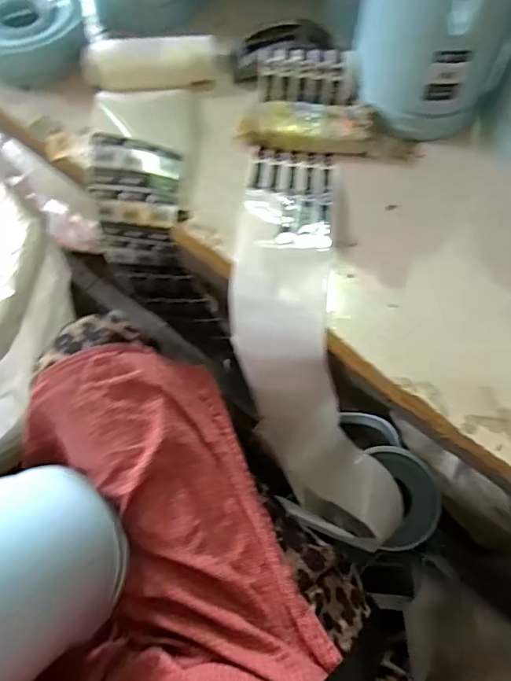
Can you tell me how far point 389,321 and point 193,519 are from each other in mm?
259

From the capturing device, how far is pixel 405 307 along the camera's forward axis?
0.486 metres

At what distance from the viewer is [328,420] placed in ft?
2.029

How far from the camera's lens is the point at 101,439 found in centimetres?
45.0

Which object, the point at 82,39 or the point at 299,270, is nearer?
the point at 299,270

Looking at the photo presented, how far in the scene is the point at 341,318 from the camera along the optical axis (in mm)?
477

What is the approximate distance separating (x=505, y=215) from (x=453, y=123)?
119mm

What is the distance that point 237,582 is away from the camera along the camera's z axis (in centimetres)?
42.6

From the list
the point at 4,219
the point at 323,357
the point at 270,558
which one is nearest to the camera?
the point at 270,558

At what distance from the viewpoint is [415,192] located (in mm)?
536

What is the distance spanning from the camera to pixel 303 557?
0.473 metres

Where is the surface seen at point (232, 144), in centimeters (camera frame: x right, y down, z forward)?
(-2.6, -22.3, 56.6)

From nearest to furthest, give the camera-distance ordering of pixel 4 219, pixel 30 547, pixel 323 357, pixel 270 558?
pixel 30 547 → pixel 270 558 → pixel 323 357 → pixel 4 219

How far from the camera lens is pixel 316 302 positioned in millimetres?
488

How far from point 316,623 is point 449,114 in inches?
20.64

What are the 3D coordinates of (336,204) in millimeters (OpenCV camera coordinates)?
(85, -143, 522)

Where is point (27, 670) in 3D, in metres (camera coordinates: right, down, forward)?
(-0.155, 0.224, 0.338)

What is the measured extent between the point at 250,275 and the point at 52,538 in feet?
0.941

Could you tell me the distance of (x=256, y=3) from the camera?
2.059ft

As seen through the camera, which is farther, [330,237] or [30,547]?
[330,237]

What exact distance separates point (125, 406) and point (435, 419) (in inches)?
11.03

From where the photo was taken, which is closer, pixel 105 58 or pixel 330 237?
pixel 330 237

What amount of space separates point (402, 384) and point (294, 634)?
0.771 feet
